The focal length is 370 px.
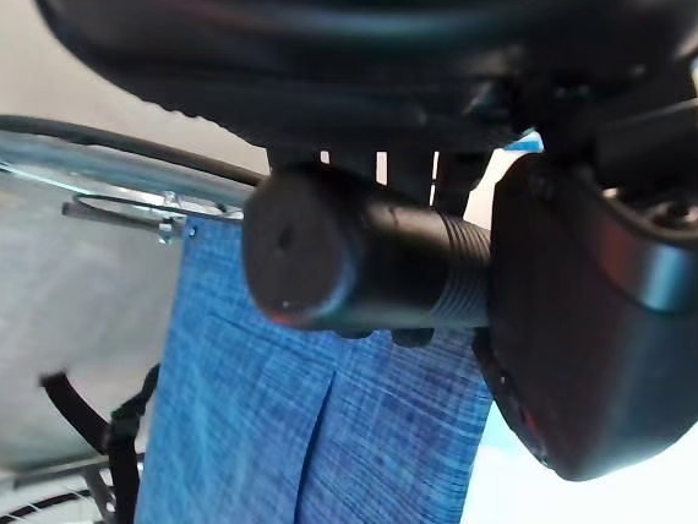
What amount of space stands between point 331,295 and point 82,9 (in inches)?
2.04

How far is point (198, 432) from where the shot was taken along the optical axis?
347mm

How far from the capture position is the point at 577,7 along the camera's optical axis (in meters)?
0.04

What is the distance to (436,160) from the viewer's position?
11.6 centimetres

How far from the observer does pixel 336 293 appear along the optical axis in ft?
0.23

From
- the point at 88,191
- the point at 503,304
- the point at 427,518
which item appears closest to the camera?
the point at 503,304

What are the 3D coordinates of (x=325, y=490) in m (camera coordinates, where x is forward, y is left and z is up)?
(0.223, 0.014, -0.138)

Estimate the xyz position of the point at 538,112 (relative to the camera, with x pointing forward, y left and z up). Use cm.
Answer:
(5.9, -3.1, 2.5)

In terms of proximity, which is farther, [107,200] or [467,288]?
[107,200]

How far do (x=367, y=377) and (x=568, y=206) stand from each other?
174 millimetres

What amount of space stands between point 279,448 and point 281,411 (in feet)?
0.08

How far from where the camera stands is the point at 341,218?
7.0 cm

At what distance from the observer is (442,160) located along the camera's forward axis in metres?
0.12

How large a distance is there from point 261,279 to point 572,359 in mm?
65

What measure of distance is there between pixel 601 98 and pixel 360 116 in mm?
37

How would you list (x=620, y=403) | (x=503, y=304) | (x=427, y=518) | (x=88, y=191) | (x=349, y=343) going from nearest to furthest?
1. (x=620, y=403)
2. (x=503, y=304)
3. (x=427, y=518)
4. (x=349, y=343)
5. (x=88, y=191)

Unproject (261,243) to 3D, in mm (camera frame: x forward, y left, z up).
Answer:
(85, 19, 4)

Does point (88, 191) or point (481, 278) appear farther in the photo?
point (88, 191)

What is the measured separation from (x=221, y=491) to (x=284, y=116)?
335 mm

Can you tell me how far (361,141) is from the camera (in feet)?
0.24

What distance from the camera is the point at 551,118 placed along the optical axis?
5.9 centimetres

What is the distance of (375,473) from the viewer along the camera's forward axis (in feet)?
0.65
